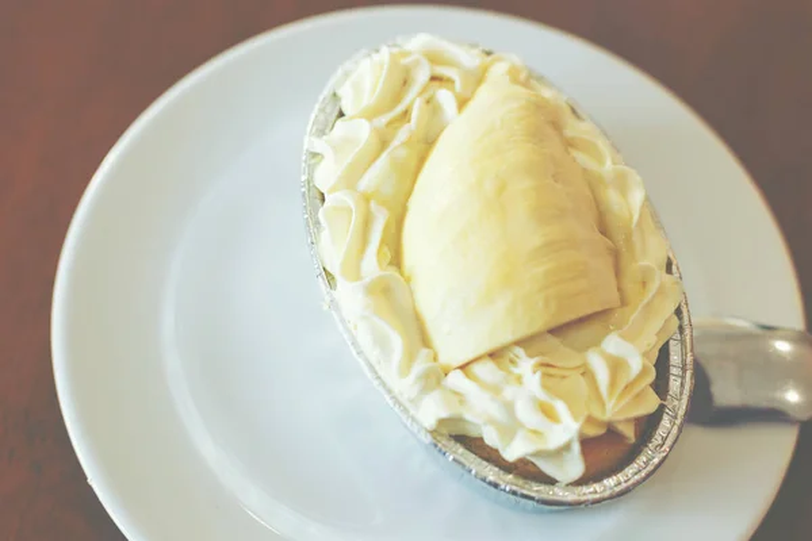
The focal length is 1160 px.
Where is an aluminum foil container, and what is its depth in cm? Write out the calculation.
Pixel: (444, 442)
Edges: (302, 171), (639, 483)
Span in the image = √((639 - 302)² + (483 - 171)²) = 459 px
Real span ≈ 9.4 cm
Depth = focal length × real span / span in the image = 1160 × 9.4 / 459 = 23.8 cm
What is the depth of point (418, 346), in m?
0.240
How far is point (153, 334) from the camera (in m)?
0.273
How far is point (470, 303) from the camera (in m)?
0.237
